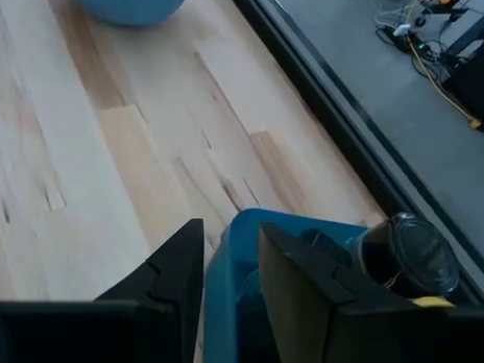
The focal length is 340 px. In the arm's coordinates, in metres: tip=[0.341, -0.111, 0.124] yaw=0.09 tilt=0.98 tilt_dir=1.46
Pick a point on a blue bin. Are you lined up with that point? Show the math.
Blue bin: at (219, 310)
Where the gripper would land if lowered straight down: (154, 320)
Gap right in the picture: about 0.028 m
Gap up in the picture: about -0.002 m
Picture right, in the arm's axes = (cos(yaw), sin(yaw)) = (cos(0.09), sin(0.09)) = (0.996, 0.090)
Picture up, in the arm's axes = (-sin(yaw), cos(yaw)) = (-0.090, 0.996)
Move = gap right * picture right + gap up * picture up = 0.028 * (0.996, 0.090) + (-0.002) * (-0.090, 0.996) = (0.028, 0.001) m
Goal = tip + move = (0.341, -0.111) + (0.028, 0.001) = (0.369, -0.110) m
Length of the move = sqrt(0.028^2 + 0.001^2) = 0.028 m
Lined up (within 0.02 m)? 0.028 >= 0.02, so no
